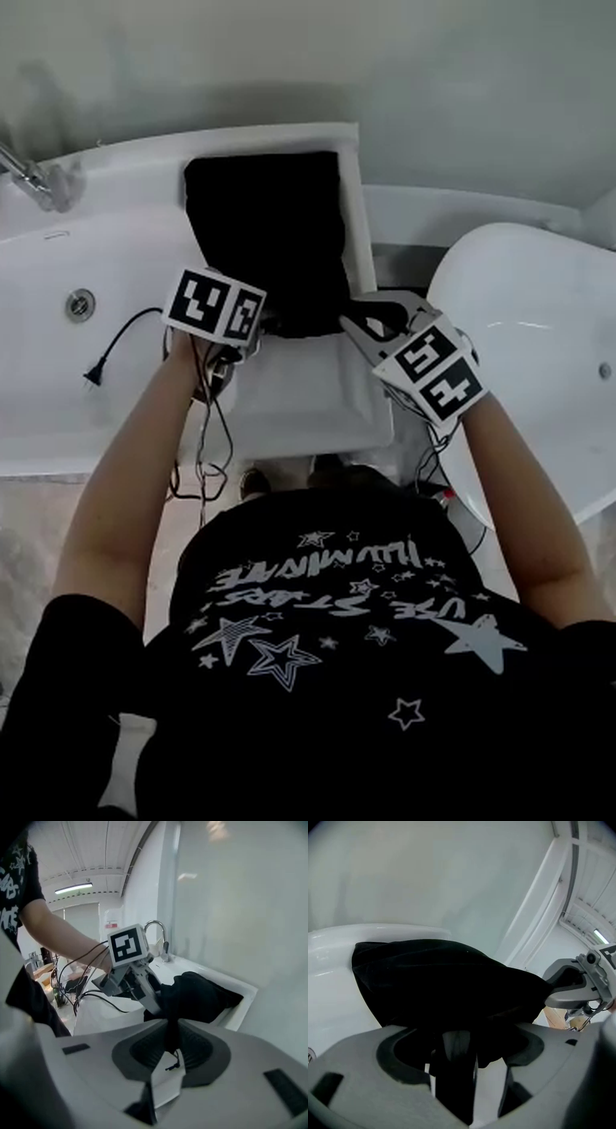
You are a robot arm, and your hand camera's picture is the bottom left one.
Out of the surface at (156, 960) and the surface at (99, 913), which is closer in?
the surface at (156, 960)
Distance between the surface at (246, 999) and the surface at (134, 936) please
around 36.5 centimeters
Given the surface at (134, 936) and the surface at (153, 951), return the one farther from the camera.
the surface at (153, 951)
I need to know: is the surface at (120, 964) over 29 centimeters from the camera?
nope
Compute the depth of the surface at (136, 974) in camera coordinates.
around 17.0 centimeters
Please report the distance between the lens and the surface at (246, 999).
around 19.4 centimeters
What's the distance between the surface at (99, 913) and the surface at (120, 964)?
around 498.6 centimeters
